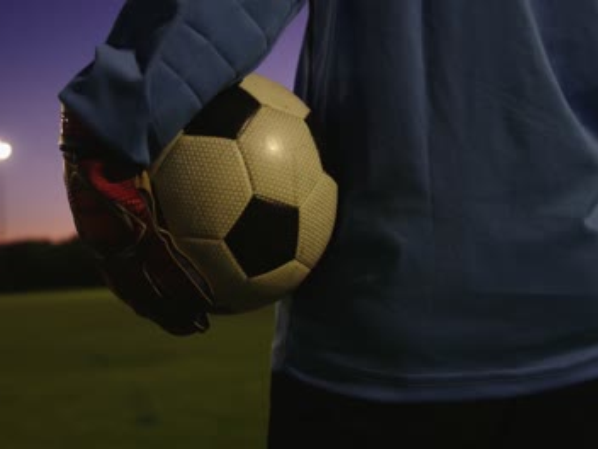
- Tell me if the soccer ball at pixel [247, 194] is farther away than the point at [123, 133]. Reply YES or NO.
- YES
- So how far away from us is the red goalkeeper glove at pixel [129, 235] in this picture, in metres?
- approx. 1.097 m
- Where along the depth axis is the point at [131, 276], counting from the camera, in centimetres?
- approx. 112.0 cm
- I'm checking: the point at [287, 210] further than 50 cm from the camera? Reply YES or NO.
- YES
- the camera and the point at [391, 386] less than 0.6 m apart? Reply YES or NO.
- NO
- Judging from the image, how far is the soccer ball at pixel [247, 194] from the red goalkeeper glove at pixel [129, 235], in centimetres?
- approx. 12.1 cm
